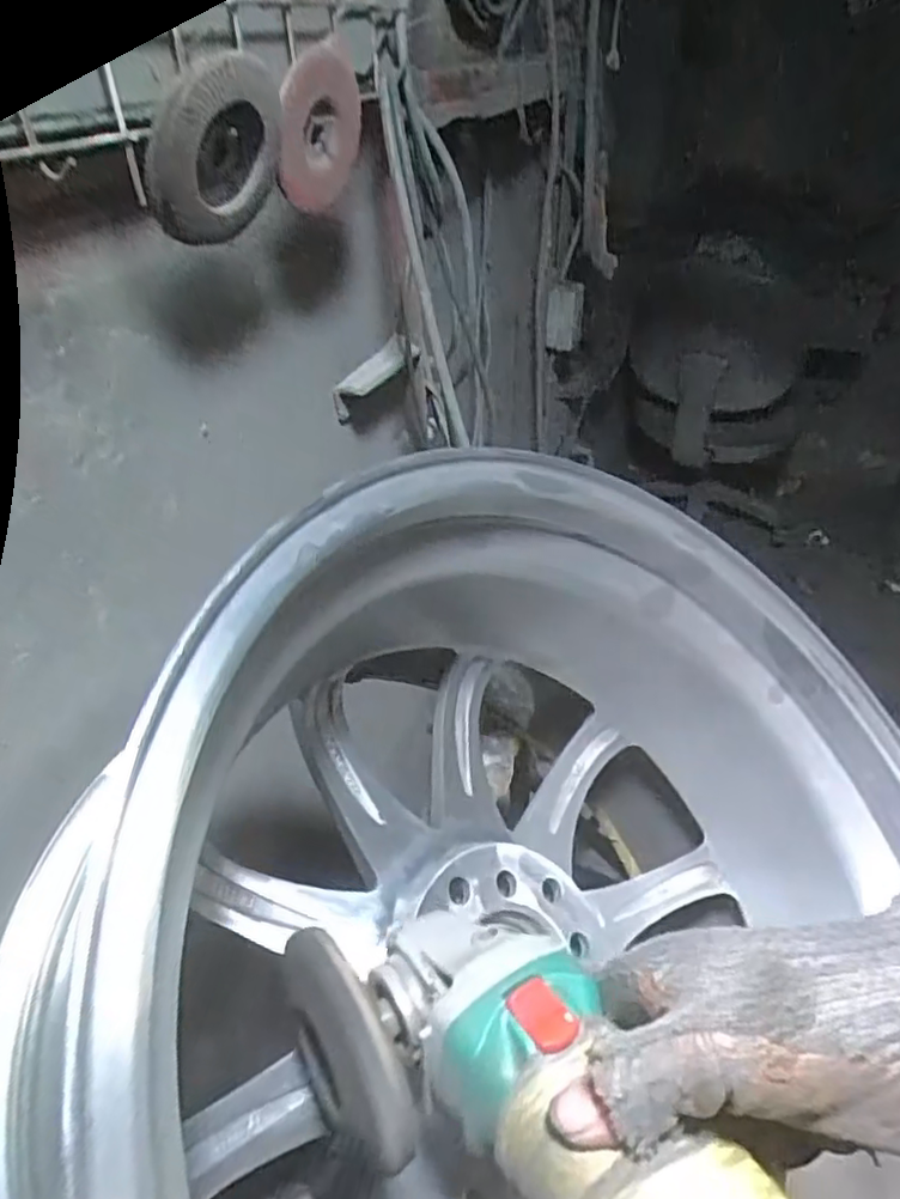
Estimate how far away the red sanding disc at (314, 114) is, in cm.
50.8
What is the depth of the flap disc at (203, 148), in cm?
42.4
